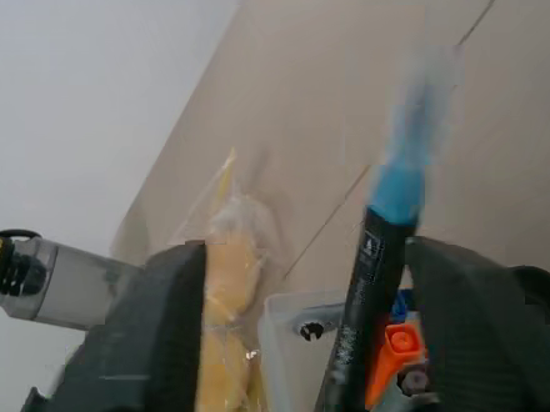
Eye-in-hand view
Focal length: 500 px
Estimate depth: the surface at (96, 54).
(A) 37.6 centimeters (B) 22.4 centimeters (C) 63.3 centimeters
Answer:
C
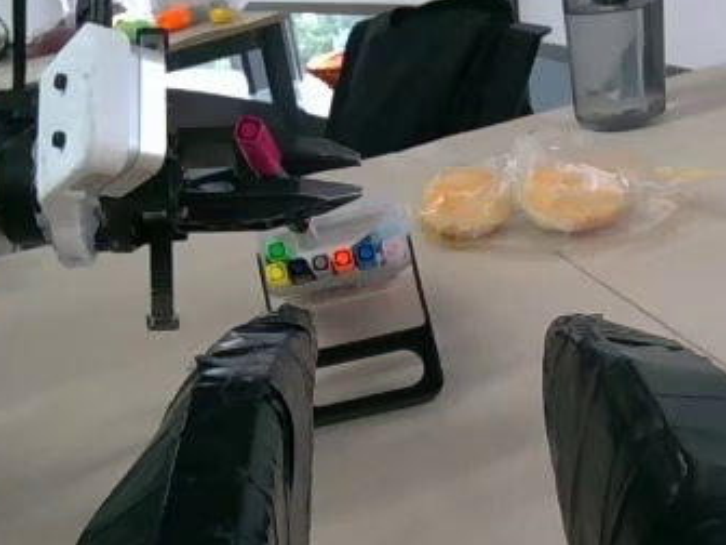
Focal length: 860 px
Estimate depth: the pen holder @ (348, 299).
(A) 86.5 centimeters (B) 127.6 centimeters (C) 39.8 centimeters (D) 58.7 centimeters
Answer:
C
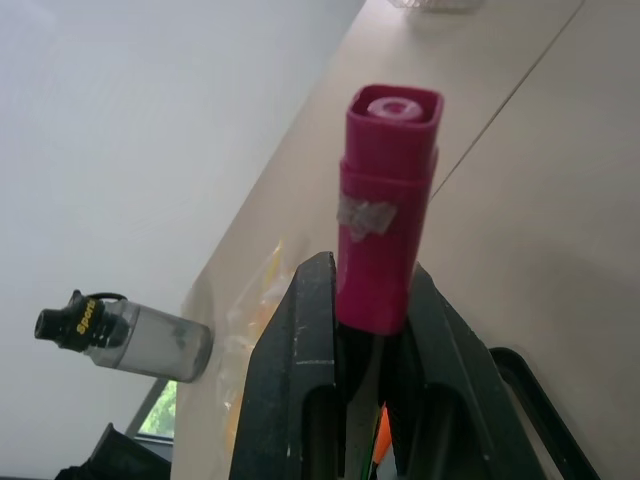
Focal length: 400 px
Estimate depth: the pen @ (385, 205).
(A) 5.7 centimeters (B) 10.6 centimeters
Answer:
A
